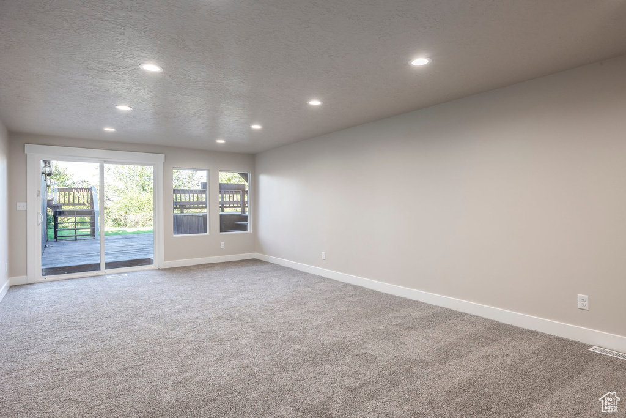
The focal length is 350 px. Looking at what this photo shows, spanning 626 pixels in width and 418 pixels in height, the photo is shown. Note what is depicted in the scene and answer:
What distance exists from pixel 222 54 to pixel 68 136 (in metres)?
4.35

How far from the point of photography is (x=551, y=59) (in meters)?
2.81

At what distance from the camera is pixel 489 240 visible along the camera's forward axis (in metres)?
3.62

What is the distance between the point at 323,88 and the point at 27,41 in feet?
7.63

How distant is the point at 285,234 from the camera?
22.0 ft

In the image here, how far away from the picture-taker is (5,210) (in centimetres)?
489

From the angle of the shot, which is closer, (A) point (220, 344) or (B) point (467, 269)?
(A) point (220, 344)

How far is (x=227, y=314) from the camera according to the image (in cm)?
382

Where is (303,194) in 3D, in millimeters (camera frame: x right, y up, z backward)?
(-170, 252, -6258)

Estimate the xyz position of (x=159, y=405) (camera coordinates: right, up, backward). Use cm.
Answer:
(-92, -117, -209)

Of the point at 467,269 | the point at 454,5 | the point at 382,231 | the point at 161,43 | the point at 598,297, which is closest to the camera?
the point at 454,5

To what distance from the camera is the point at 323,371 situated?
250cm

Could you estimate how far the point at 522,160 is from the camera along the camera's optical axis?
3373mm

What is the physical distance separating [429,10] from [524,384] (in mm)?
2450

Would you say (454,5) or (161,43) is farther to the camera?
(161,43)

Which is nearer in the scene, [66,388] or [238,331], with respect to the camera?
[66,388]

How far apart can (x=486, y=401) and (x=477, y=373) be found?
37cm

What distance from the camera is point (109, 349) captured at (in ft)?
9.60

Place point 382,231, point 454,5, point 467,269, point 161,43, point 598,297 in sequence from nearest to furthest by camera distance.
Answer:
point 454,5 → point 161,43 → point 598,297 → point 467,269 → point 382,231

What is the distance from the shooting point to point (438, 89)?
353 centimetres

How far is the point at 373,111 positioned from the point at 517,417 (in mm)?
3383

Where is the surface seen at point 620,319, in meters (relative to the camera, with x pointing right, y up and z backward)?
(2.47, -0.89, -2.80)

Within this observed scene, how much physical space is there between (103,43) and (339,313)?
3.24 metres
